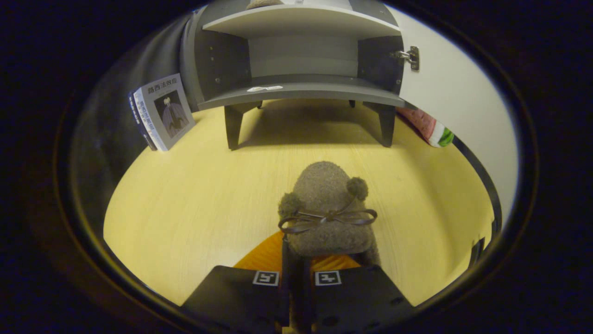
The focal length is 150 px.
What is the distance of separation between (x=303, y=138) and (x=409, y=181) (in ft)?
0.795

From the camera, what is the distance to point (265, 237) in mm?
177

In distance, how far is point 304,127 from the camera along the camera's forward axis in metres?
0.358

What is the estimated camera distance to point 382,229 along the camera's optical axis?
177mm

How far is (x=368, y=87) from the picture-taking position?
0.808 ft

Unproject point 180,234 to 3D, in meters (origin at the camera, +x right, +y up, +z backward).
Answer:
(-0.191, -0.112, -0.166)

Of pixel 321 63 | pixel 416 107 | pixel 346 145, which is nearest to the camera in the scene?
pixel 416 107

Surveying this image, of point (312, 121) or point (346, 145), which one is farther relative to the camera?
point (312, 121)

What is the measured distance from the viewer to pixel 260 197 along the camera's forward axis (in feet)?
0.725

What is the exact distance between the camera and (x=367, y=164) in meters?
0.266

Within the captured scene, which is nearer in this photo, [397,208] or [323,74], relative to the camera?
[397,208]

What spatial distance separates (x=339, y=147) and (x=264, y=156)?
0.500 ft

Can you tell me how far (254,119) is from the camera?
400 mm

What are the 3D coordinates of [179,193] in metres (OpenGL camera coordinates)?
(-0.235, -0.044, -0.221)

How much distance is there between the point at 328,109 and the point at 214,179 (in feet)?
1.287

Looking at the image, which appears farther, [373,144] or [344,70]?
[344,70]

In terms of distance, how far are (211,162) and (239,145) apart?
7.7 cm

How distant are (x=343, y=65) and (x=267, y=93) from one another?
37.6cm

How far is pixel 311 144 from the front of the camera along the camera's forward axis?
0.307 m

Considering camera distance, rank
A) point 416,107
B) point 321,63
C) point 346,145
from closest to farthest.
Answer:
point 416,107 → point 346,145 → point 321,63

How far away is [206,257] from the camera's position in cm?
14.8

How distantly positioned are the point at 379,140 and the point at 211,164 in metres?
0.379

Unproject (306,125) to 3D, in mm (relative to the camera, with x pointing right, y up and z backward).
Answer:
(14, 135, -363)
